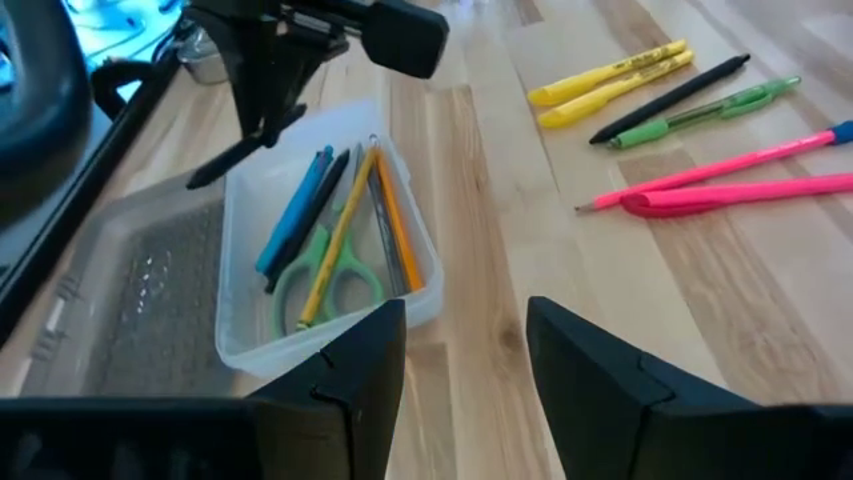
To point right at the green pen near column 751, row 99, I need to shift 21.2 centimetres to the right and 4.9 centimetres up.
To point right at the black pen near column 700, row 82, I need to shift 19.2 centimetres to the right and 6.1 centimetres up.
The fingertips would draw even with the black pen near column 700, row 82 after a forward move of 24.8 centimetres.
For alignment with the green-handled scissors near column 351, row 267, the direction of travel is left.
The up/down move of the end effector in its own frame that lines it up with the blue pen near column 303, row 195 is 2.3 centimetres down.
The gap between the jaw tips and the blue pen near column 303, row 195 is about 25.5 centimetres.
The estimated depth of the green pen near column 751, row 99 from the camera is 29.7 centimetres.
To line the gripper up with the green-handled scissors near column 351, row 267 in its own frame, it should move 6.2 centimetres to the left and 5.4 centimetres down.
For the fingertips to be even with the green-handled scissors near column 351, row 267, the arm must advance 16.2 centimetres.
